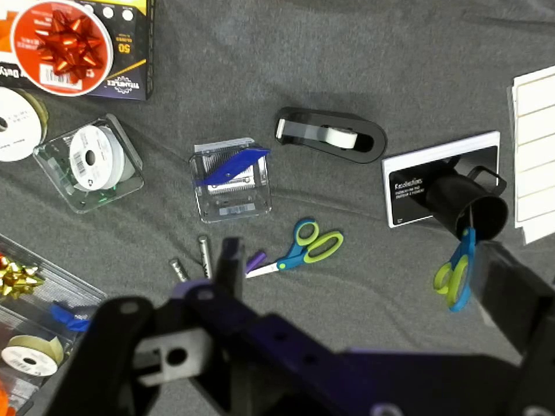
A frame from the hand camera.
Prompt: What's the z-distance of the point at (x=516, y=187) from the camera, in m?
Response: 0.764 m.

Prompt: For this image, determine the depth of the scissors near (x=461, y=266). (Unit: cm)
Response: 61.5 cm.

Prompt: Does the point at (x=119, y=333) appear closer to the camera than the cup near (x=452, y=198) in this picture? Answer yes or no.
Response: Yes.

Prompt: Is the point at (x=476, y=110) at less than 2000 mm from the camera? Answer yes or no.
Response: Yes.

